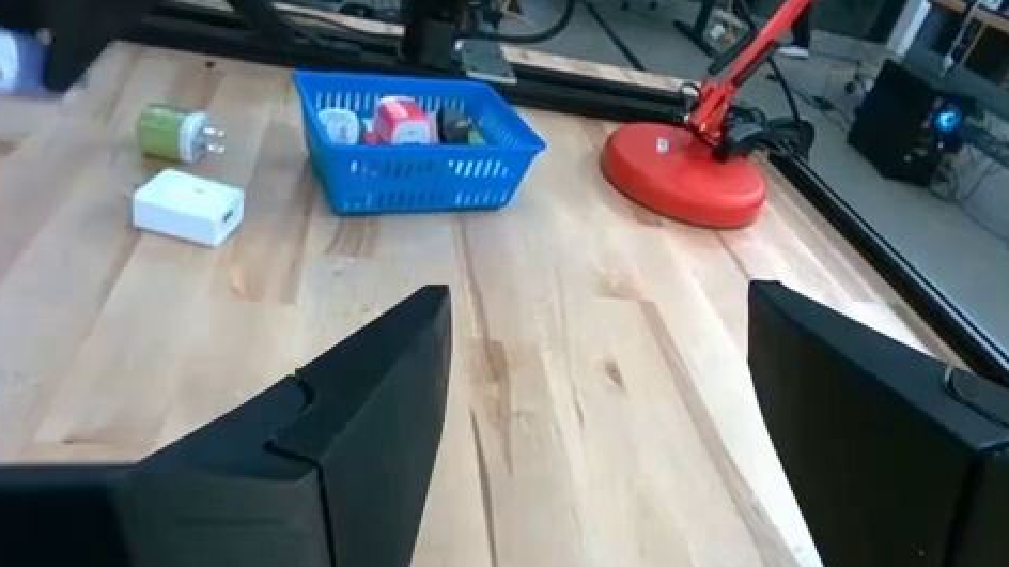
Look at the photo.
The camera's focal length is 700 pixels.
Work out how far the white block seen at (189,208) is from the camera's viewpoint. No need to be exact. The depth is 0.38 m.
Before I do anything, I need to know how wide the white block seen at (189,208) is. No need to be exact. It's about 0.04 m across.
